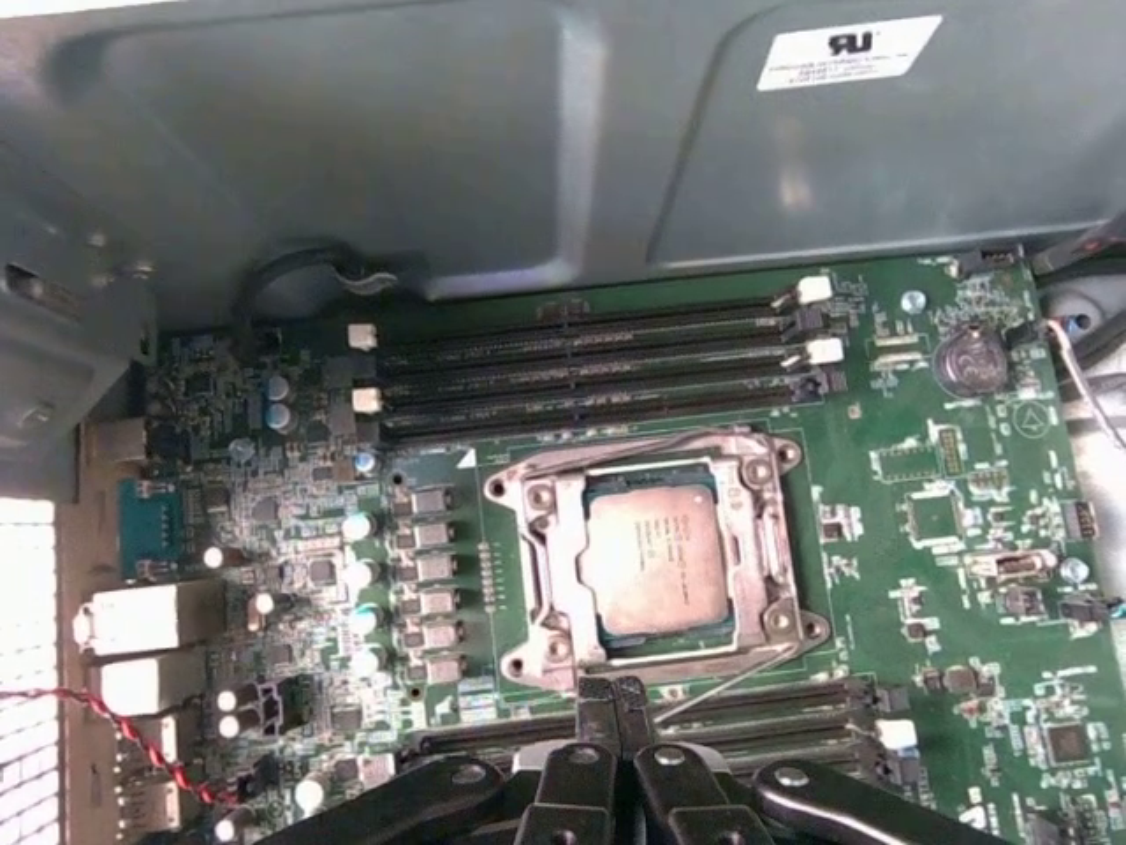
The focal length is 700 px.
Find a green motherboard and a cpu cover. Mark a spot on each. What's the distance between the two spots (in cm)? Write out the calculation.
Green motherboard: at (986, 583), depth ≈ 22.2 cm
Cpu cover: at (769, 567), depth ≈ 21.7 cm
Gap in the image plane ≈ 7.2 cm
Depth gap = 22.2 - 21.7 = 0.5 cm
Distance = sqrt(gap in the image plane^2 + depth gap^2) = sqrt(7.2^2 + 0.5^2) = 7.2 cm
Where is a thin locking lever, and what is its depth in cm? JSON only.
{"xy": [731, 676], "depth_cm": 21.6}
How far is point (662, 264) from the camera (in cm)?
22.8
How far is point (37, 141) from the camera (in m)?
0.131
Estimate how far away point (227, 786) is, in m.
0.193
